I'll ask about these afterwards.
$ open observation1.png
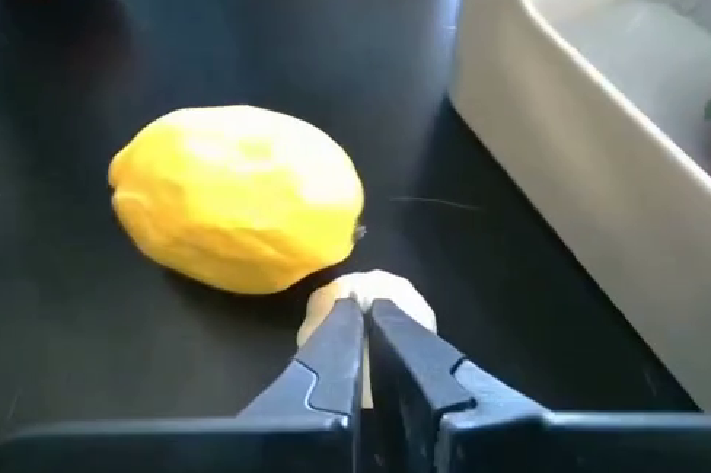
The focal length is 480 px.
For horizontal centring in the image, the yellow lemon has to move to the right.
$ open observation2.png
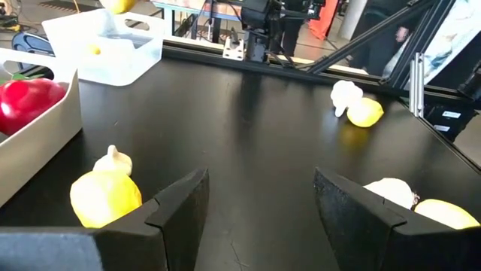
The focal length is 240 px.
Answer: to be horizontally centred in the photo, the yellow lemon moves left.
